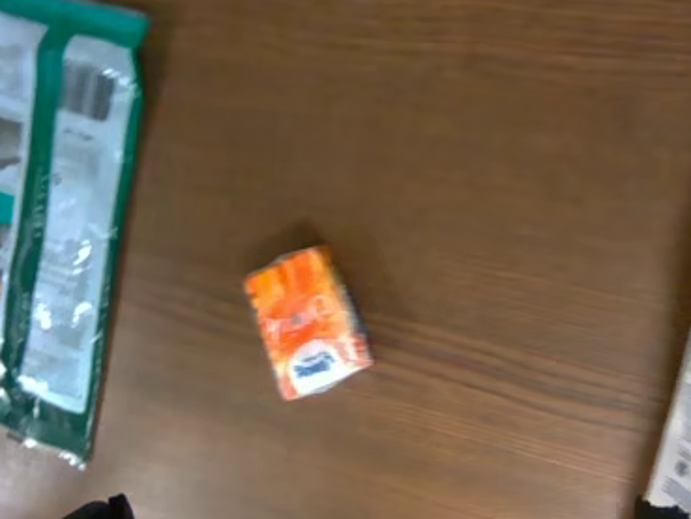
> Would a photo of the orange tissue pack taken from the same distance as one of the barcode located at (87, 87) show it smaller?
no
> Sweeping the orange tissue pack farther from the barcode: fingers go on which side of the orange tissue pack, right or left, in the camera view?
left
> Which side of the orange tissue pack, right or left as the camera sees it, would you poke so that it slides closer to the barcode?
right
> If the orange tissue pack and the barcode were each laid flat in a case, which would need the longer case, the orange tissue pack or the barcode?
the orange tissue pack
